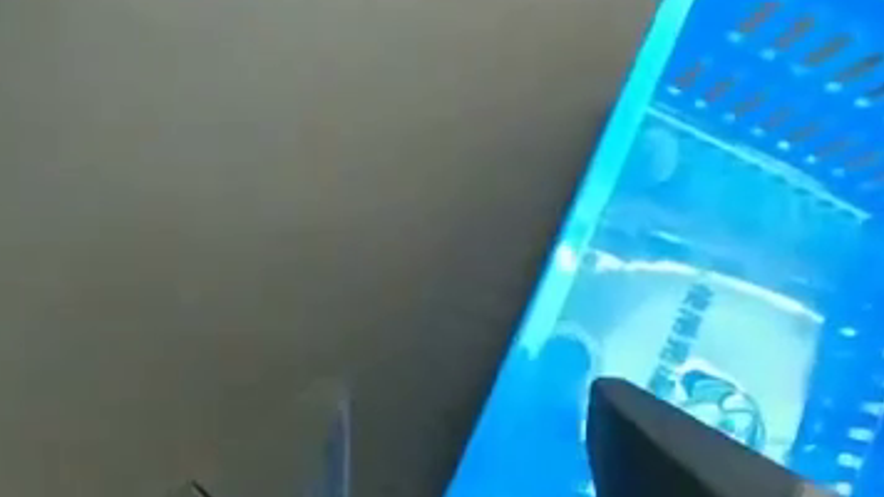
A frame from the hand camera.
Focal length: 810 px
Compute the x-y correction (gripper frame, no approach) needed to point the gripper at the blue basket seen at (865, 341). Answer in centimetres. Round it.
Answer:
right: 10 cm, then down: 2 cm
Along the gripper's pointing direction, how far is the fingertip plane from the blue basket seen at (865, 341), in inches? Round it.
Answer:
3 in
